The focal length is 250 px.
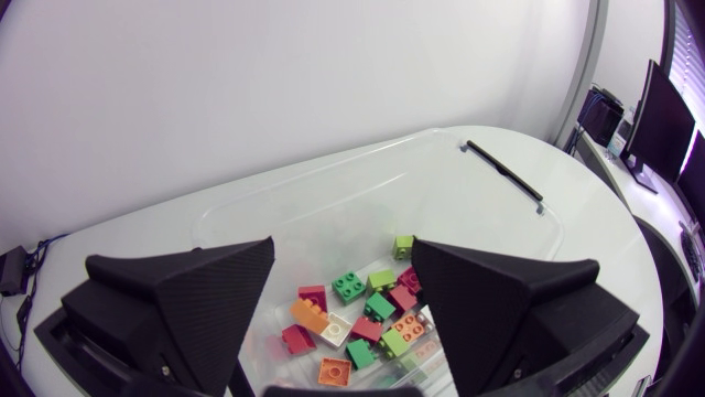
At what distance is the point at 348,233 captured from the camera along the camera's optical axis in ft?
0.91

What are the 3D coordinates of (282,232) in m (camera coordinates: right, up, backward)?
(-0.056, -0.049, -0.226)

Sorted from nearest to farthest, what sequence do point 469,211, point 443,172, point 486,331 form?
1. point 486,331
2. point 469,211
3. point 443,172

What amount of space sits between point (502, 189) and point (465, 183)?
0.05 m

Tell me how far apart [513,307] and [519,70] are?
0.94m

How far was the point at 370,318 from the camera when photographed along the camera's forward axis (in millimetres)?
261

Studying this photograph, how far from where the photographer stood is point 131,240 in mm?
328

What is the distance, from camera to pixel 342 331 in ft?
0.80

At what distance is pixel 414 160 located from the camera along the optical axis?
0.27 metres

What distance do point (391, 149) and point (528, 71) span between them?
86.9 centimetres

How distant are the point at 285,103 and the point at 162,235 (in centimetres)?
32.6

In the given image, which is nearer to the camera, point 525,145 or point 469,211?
point 469,211

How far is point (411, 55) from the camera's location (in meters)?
0.47

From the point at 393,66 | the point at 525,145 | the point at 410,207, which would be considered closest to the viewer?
the point at 410,207

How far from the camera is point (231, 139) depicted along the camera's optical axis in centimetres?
41.6

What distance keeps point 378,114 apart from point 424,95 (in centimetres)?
13.5

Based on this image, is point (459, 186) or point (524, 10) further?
point (524, 10)

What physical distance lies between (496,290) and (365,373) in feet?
0.85

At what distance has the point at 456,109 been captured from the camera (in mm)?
642

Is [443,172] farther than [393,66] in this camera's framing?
No

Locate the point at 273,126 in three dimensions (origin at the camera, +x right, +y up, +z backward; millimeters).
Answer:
(-126, 99, -441)

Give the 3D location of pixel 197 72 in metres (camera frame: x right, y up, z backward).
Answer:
(-0.223, 0.166, -0.314)

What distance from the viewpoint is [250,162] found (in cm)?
46.5
